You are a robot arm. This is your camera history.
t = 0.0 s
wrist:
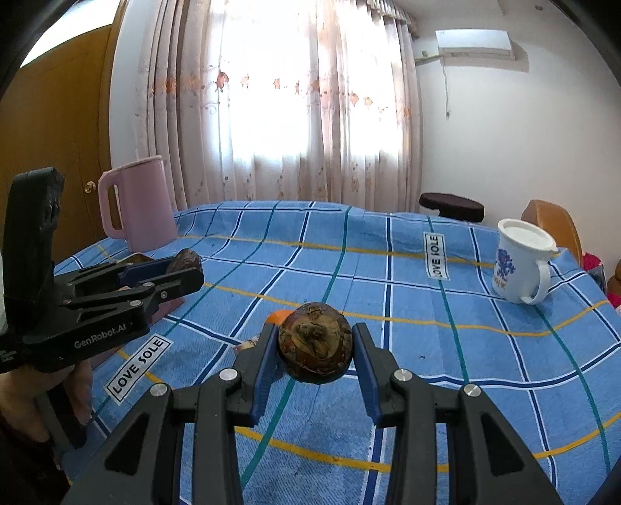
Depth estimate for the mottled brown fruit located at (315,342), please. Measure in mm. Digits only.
104
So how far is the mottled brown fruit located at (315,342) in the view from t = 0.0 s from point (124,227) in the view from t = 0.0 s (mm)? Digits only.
574
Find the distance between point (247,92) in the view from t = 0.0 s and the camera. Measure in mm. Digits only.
987
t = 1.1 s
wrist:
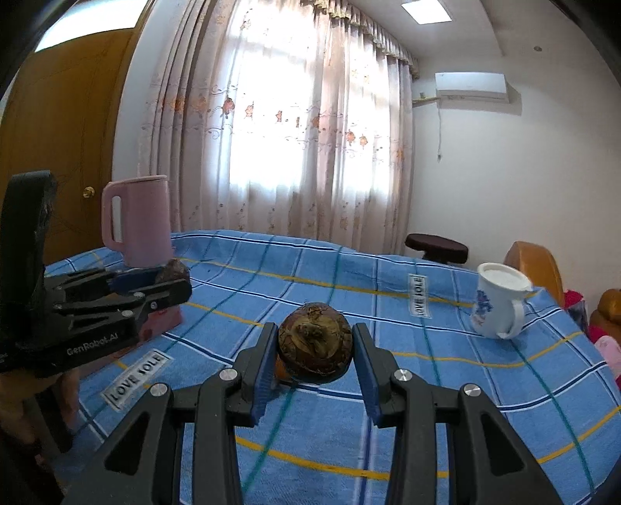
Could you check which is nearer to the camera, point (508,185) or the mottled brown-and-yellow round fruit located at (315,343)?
mottled brown-and-yellow round fruit located at (315,343)
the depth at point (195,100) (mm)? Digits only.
868
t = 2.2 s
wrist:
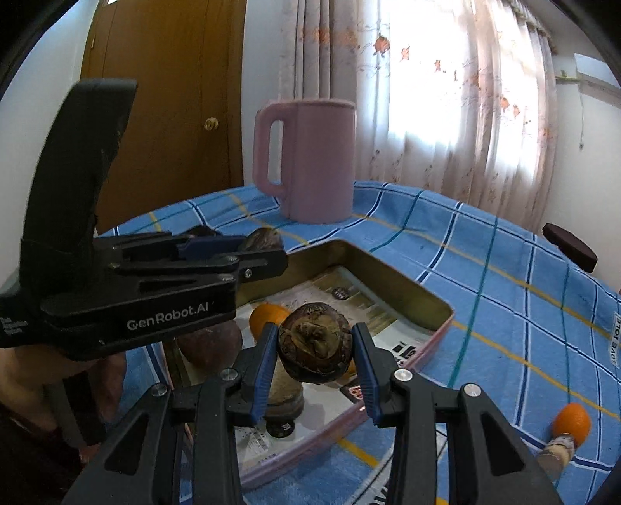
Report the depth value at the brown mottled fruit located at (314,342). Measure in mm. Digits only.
104
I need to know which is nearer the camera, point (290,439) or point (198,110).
point (290,439)
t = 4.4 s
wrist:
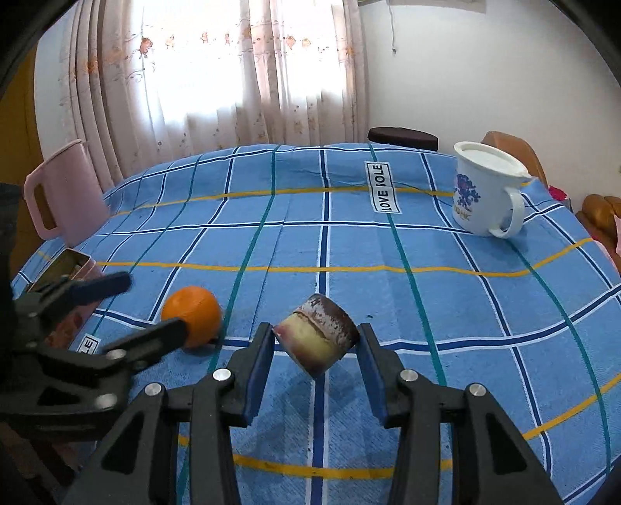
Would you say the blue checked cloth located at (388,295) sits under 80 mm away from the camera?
no
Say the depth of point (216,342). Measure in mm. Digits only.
160
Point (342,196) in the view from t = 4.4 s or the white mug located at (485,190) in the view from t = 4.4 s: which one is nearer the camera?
white mug located at (485,190) in the view from t = 4.4 s
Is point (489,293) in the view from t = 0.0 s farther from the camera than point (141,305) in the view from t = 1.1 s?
yes
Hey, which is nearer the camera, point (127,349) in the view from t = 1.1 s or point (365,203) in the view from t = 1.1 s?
point (127,349) in the view from t = 1.1 s
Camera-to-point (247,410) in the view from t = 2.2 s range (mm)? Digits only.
64
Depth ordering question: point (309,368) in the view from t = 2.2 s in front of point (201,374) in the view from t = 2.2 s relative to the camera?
yes
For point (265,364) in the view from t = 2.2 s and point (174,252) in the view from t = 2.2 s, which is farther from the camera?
point (174,252) in the view from t = 2.2 s
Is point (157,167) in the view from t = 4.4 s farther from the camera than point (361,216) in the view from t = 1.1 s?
no
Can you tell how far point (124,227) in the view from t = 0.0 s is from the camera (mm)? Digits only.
434
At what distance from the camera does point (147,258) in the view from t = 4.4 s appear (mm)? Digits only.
245
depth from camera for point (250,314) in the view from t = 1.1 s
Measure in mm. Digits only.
329
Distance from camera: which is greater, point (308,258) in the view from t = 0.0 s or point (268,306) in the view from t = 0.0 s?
point (308,258) in the view from t = 0.0 s
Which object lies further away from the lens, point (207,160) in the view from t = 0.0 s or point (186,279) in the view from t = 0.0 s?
point (207,160) in the view from t = 0.0 s
